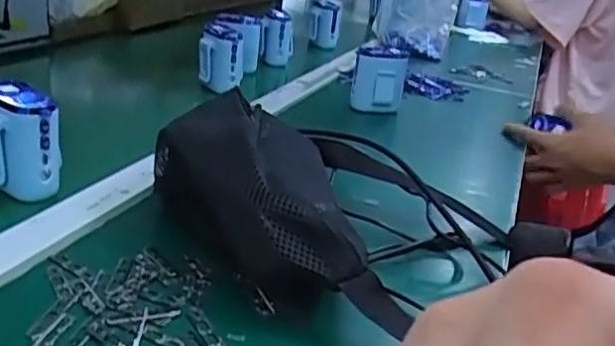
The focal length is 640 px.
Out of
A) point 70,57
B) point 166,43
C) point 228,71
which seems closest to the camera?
point 228,71

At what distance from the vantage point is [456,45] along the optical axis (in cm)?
148.4

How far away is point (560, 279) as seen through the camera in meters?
0.106

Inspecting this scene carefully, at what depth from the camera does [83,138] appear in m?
1.215

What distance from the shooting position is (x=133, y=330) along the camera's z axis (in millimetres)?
375

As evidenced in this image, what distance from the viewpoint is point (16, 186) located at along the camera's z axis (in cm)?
51.5

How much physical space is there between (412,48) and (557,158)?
2.001ft

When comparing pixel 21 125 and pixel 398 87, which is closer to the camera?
pixel 21 125

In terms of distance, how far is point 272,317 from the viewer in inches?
16.01

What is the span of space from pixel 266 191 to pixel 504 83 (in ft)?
2.721

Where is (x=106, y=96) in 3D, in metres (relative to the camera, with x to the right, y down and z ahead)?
(-0.377, -0.143, 1.202)

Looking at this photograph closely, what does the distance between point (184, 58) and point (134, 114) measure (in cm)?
17.0

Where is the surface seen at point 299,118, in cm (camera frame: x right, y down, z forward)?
(-1.2, -7.6, 89.9)

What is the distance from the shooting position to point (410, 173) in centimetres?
53.8

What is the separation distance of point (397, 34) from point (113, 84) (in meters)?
0.578

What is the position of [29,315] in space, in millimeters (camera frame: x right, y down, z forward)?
(-165, 84, 379)

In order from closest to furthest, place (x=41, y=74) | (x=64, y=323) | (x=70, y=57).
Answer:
(x=64, y=323) → (x=41, y=74) → (x=70, y=57)

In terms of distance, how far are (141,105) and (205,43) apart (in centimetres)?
42.9

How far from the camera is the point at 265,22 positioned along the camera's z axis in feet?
3.428

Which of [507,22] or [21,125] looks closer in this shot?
[21,125]

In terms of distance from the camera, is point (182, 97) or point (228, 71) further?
point (182, 97)

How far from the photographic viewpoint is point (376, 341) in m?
0.391

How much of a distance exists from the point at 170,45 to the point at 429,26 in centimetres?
53.1
